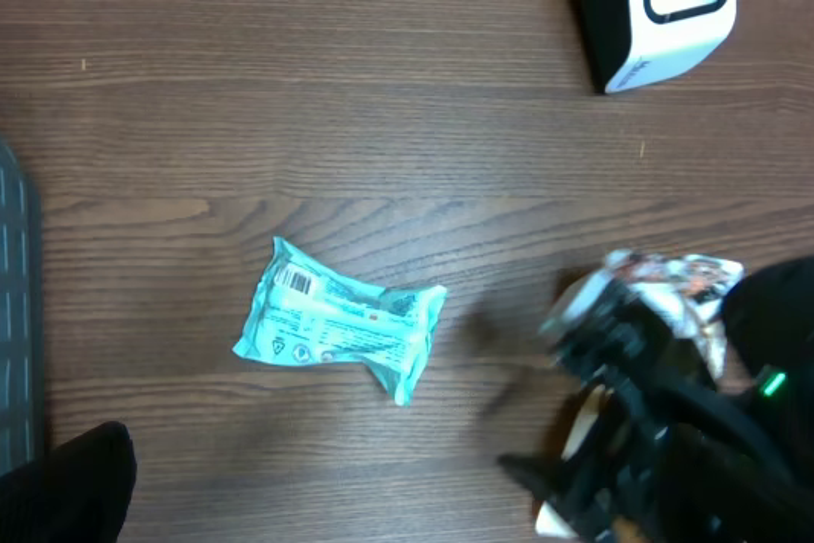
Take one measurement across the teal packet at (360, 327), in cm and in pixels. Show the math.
True size ≈ 12.6 cm
Endpoints: (254, 295), (429, 348)
Size in pixels = √((429 − 254)² + (348 − 295)²) = 183 px
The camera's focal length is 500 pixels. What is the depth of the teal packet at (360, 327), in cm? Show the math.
Distance from the camera = focal length × true size / size in pixels = 500 × 12.6 / 183 = 34.4 cm
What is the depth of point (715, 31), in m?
0.36
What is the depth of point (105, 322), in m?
0.34
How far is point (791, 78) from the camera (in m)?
0.44
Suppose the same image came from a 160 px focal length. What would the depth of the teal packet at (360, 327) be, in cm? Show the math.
Distance from the camera = focal length × true size / size in pixels = 160 × 12.6 / 183 = 11.0 cm
